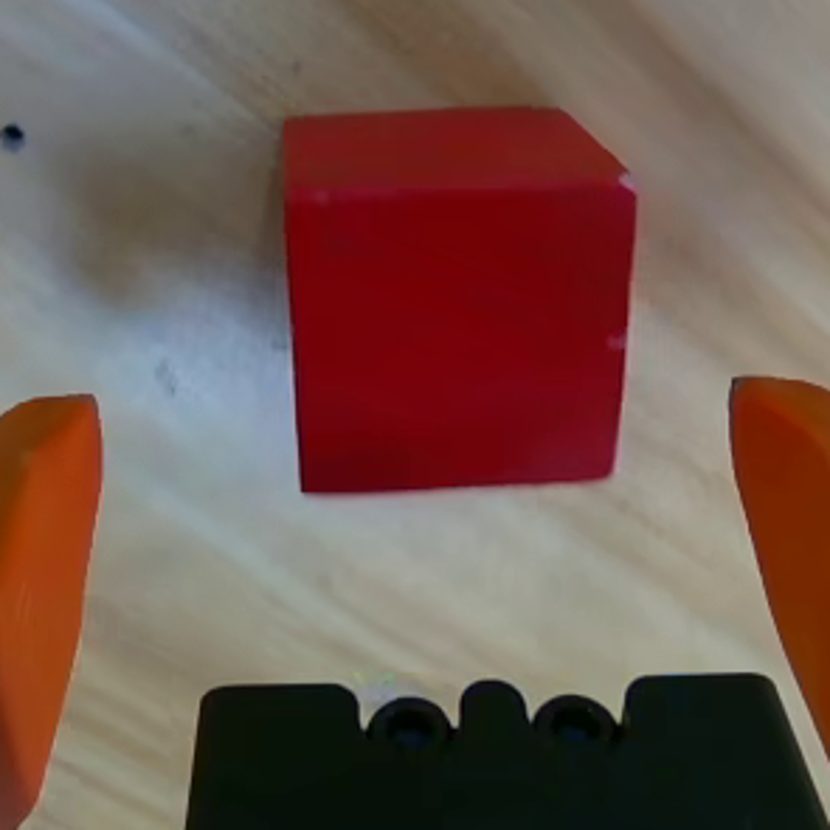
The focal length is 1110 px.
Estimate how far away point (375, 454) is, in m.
0.137
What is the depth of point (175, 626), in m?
0.197
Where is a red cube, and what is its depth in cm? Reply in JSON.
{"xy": [460, 237], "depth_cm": 12.5}
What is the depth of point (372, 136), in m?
0.146
